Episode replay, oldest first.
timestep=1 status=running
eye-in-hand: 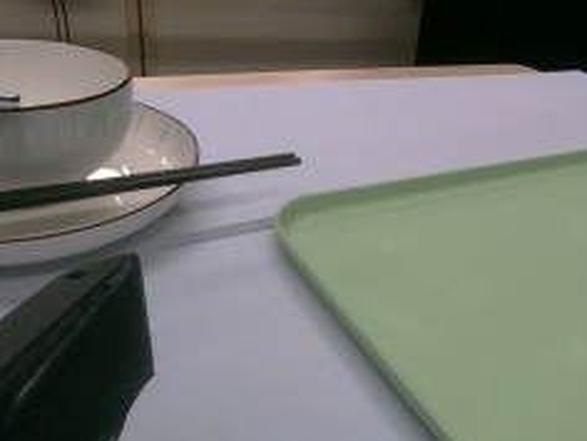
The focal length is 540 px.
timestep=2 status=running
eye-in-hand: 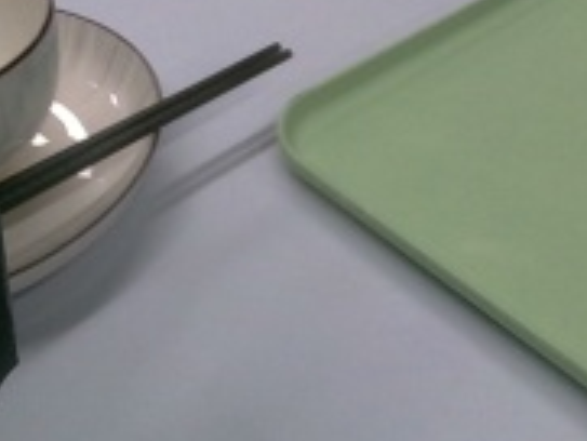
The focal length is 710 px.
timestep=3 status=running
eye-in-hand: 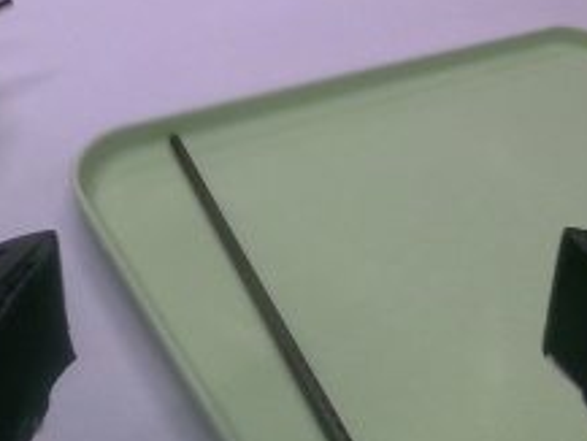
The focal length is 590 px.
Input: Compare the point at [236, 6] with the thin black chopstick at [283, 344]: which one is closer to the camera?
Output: The thin black chopstick at [283, 344] is closer to the camera.
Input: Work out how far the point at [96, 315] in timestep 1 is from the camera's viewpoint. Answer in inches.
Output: Roughly 3.0 inches from the viewpoint.
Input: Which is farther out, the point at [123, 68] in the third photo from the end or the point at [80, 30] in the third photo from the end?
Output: The point at [80, 30] in the third photo from the end is the farther one.
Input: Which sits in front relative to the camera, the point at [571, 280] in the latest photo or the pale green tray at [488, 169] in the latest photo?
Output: It's the point at [571, 280] in the latest photo.
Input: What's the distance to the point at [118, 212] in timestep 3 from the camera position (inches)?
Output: Around 8.7 inches.
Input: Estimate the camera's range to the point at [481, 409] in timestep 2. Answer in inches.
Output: About 8.9 inches from the camera.
